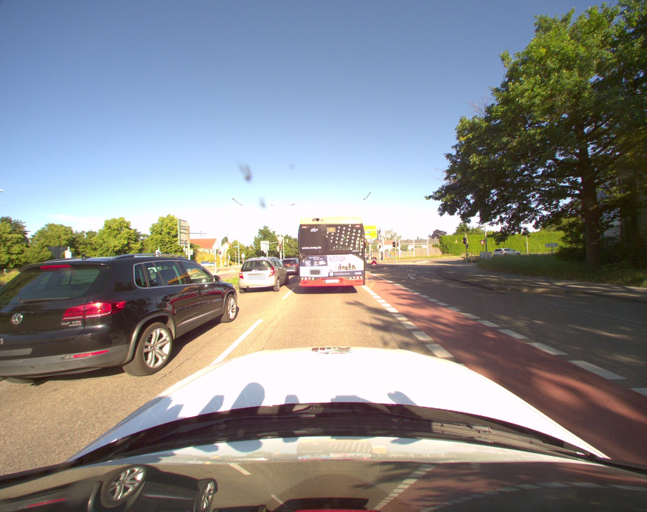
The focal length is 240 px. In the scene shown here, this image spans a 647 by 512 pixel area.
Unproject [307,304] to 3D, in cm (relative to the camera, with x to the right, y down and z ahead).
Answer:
(-64, 156, 771)

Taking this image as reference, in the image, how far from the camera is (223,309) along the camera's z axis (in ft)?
18.6

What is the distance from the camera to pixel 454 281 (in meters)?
13.3

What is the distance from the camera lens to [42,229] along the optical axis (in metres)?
64.5

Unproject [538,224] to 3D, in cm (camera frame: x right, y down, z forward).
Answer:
(1408, -199, 1624)

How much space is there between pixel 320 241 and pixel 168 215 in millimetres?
62283

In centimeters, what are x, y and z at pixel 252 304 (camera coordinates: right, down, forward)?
(-255, 165, 814)

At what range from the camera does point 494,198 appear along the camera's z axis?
15642 mm

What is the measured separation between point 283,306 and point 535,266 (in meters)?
14.0

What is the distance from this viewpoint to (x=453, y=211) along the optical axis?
13.9m

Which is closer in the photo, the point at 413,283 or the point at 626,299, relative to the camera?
the point at 626,299

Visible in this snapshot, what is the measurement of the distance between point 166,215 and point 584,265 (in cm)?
6910

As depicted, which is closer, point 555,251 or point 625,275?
point 625,275

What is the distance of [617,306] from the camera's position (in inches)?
256

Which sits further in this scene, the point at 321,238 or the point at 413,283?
the point at 413,283

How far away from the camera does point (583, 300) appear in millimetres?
7307

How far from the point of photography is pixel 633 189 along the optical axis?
43.4 ft

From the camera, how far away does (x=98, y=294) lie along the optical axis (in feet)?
9.36

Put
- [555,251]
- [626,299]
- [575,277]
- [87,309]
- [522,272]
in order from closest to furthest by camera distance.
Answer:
[87,309] < [626,299] < [575,277] < [522,272] < [555,251]

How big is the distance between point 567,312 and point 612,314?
80 cm

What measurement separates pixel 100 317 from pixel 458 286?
40.2 ft

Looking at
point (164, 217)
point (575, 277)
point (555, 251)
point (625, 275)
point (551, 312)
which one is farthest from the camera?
point (164, 217)

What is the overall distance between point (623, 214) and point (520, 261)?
5.83 m
